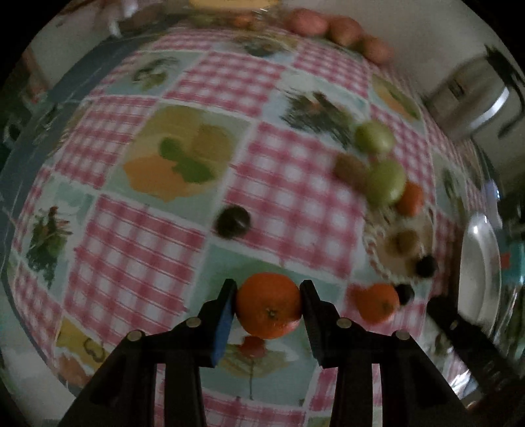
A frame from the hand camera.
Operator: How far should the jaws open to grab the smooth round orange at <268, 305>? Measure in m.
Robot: 0.034 m
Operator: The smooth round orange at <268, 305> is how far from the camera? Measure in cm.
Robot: 9.6 cm
